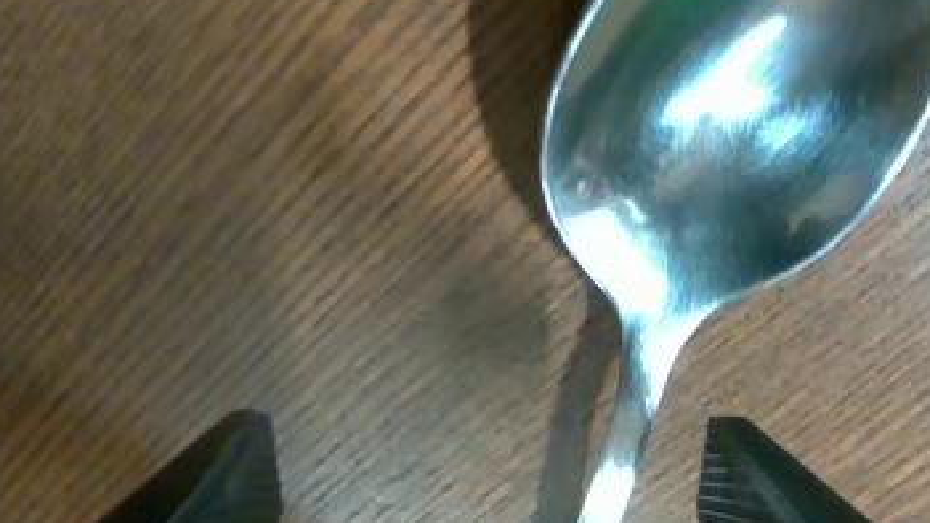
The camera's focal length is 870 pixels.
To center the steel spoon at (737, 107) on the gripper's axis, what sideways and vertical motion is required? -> right: 2.9 cm; up: 3.5 cm
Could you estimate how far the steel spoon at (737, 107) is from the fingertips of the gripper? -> 4.8 cm
